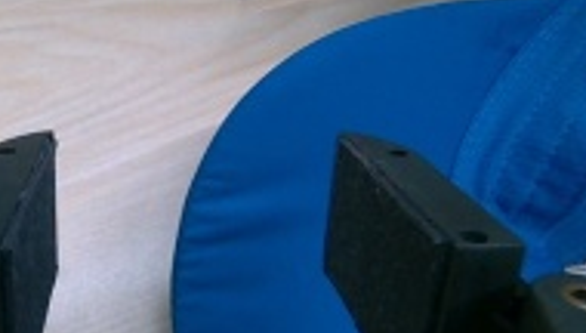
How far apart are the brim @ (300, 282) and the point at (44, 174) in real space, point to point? 2.9 inches.
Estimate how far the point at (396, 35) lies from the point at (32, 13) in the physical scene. 4.4 inches.
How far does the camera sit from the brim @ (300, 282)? 6.0 inches.
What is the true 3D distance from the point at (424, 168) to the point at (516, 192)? 3.4 inches.
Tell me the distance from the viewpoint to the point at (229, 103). 7.8 inches.
